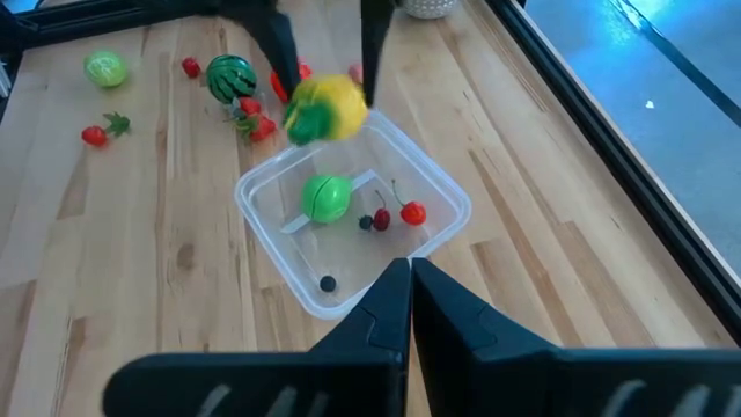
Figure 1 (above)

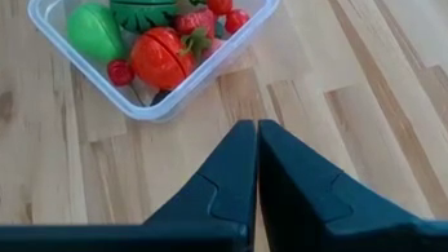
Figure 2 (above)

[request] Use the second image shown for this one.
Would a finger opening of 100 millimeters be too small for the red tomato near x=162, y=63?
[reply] no
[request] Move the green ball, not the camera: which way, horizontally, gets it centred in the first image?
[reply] right
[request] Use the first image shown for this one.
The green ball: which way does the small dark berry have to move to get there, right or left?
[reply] left
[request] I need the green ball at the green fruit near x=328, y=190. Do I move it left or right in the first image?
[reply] right
